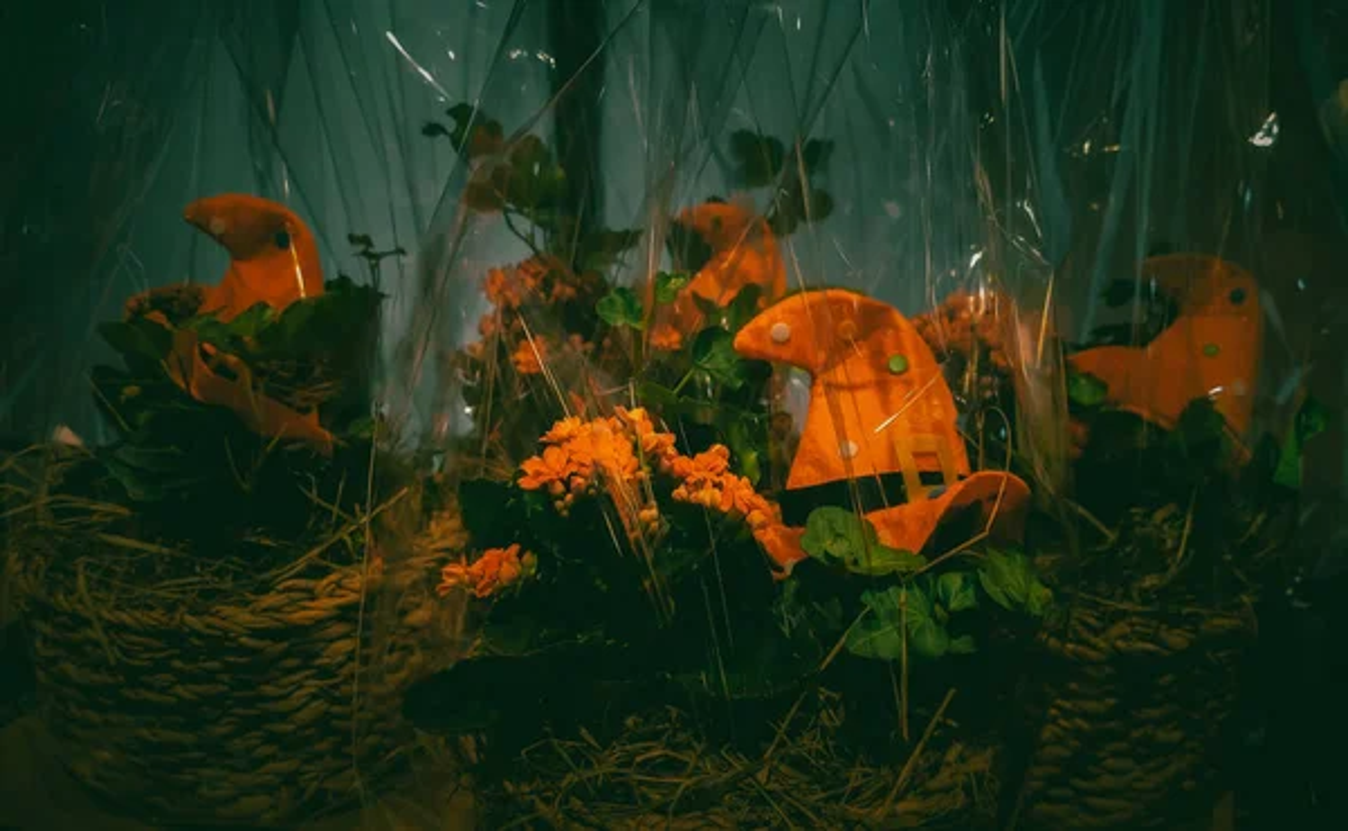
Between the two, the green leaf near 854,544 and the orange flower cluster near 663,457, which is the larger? The orange flower cluster.
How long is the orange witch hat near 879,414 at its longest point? 14.0 cm.
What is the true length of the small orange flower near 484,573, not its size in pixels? 3.9 cm.
